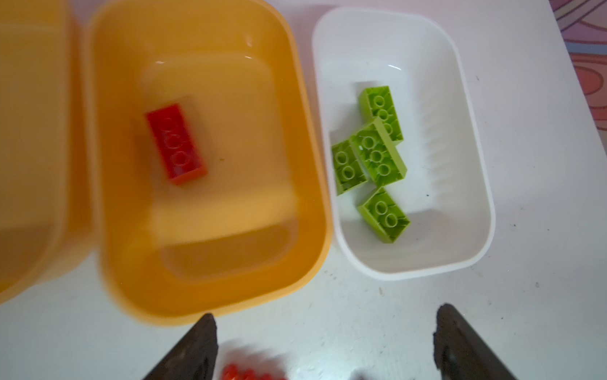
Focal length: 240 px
Looking at the white tray at pixel x=407, y=269 and point x=483, y=5, the one further back is point x=483, y=5.
By my estimate, the single red brick at pixel x=176, y=144 is 220 mm from the camera.
The depth at point x=31, y=45 is 232 mm.
The estimated depth of point x=263, y=78 from the camera is 272 mm.
Of point x=272, y=217 and point x=527, y=72, the more remote from the camera is point x=527, y=72.
Point x=22, y=319 and point x=388, y=78 differ in depth, and the closer of them is point x=22, y=319.
The distance of the white tray at pixel x=407, y=269 from the single red brick at pixel x=176, y=144 is about 228 mm.
